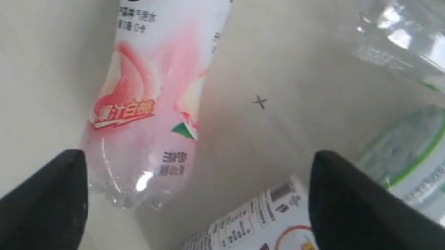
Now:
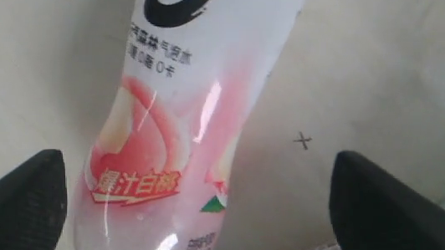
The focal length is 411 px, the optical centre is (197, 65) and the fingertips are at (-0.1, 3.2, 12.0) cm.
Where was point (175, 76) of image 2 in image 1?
[146, 31]
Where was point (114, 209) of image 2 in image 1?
[108, 130]
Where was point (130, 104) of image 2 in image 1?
[119, 59]
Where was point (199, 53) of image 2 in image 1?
[161, 14]
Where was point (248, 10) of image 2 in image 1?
out of view
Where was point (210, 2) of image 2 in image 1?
out of view
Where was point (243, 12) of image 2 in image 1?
out of view
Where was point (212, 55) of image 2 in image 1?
[170, 14]
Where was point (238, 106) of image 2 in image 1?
[194, 53]
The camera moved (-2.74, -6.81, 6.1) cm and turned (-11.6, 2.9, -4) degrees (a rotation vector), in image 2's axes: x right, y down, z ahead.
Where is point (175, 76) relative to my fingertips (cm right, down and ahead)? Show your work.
Same point in image 1: (146, 31)
Lens distortion: small
Corrected for the turn = (146, 31) rotated by (11.6, -2.9, 4) degrees = (128, -60)
Parallax in y = -60 - 76 = -136 px
Pixels from centre = -60 - 65 = -125 px
Depth = (focal length * move down - pixels from centre * move ahead) / parallax = (411 * (-6.81) - (-125) * 6.1) / (-136) = (-2798.91 - (-762.5)) / (-136) = -2036.41 / (-136) = 15.0 cm
Right of the camera = (x - centre x) * depth / focal length = (175 - 197) * 15.0 / 411 = -0.8 cm
Down from the camera = (y - centre y) * depth / focal length = (76 - 65) * 15.0 / 411 = 0.4 cm
Offset = (right, down, depth) - fingertips = (-0.8, 0.4, 15.0) - (-0.1, 3.2, 12.0) = (-0.7, -2.8, 3.0) cm
Between the fingers? no
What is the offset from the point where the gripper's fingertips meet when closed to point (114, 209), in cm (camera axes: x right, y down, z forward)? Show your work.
Same point in image 1: (108, 130)
Lens distortion: small
Corrected for the turn = (108, 130) rotated by (11.6, -2.9, 4) degrees = (85, 39)
Parallax in y = 39 - 209 = -170 px
Pixels from centre = 39 - 65 = -26 px
Depth = (focal length * move down - pixels from centre * move ahead) / parallax = (411 * (-6.81) - (-26) * 6.1) / (-170) = (-2798.91 - (-158.6)) / (-170) = -2640.31 / (-170) = 15.5 cm
Right of the camera = (x - centre x) * depth / focal length = (114 - 197) * 15.5 / 411 = -3.1 cm
Down from the camera = (y - centre y) * depth / focal length = (209 - 65) * 15.5 / 411 = 5.4 cm
Offset = (right, down, depth) - fingertips = (-3.1, 5.4, 15.5) - (-0.1, 3.2, 12.0) = (-3.0, 2.2, 3.5) cm
Between the fingers? no
